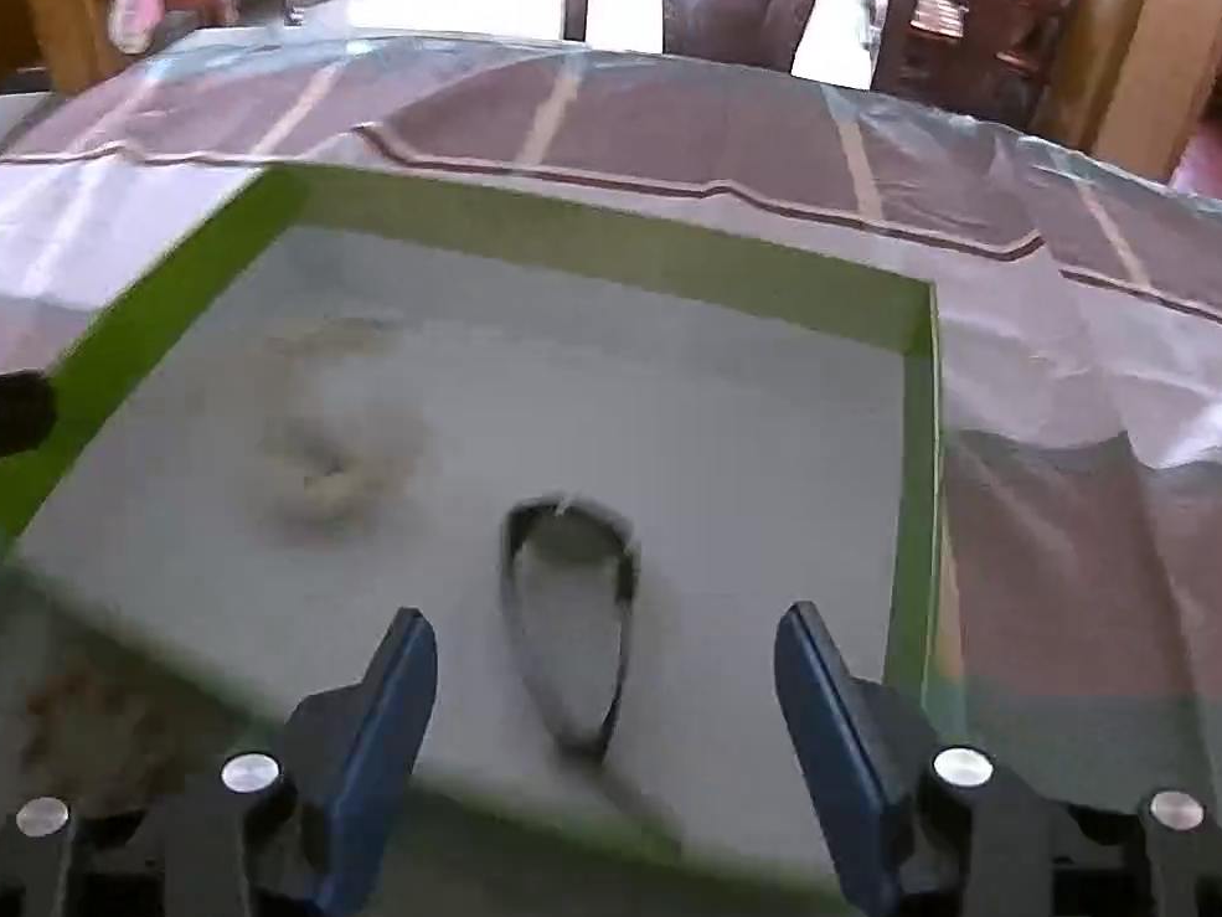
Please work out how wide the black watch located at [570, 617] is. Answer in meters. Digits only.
0.040
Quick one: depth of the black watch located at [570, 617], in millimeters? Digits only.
240
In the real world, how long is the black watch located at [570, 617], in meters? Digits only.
0.080
